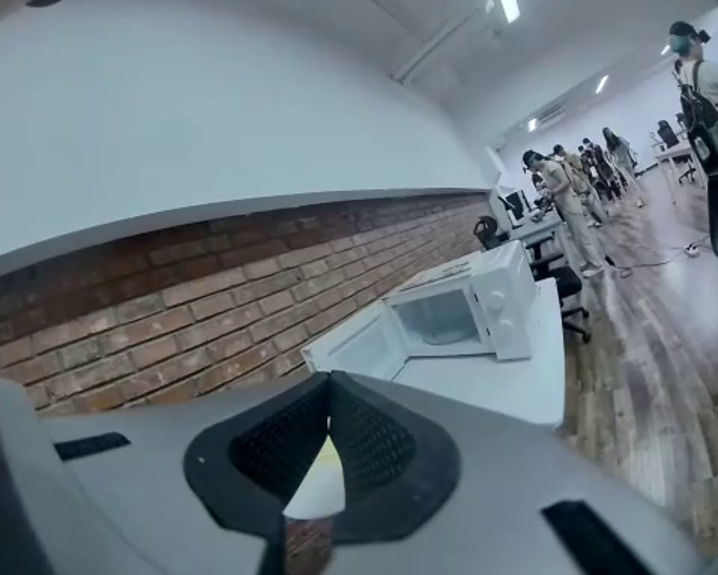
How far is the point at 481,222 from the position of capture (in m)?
1.710

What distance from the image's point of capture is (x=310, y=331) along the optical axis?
28.69 inches

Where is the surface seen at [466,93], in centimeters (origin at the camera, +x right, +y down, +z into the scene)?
(175.7, -293.3, 266.1)

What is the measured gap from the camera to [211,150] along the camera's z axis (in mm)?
485

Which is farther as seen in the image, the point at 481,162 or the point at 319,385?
the point at 481,162

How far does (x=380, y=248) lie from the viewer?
1.078m

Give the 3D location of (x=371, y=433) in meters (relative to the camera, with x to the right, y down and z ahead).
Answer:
(0.006, 0.057, 0.083)

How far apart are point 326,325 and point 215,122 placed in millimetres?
758

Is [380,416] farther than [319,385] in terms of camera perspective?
No

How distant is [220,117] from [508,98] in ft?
12.845

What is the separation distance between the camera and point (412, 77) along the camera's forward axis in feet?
6.531

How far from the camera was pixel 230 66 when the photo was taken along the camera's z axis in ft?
1.889

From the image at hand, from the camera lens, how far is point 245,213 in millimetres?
626

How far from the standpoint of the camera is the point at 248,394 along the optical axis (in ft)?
0.271

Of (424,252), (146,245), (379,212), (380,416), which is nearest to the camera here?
(380,416)

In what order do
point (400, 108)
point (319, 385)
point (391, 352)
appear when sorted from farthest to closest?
point (400, 108), point (391, 352), point (319, 385)

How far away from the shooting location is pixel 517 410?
36.8cm

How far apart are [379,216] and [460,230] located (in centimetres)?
107.9

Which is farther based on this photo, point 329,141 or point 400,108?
point 400,108

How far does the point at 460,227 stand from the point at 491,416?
2088mm

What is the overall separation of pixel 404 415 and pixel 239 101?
958mm

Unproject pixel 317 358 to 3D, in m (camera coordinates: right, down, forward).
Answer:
(-0.102, 0.180, 0.561)

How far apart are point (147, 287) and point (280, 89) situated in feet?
3.044
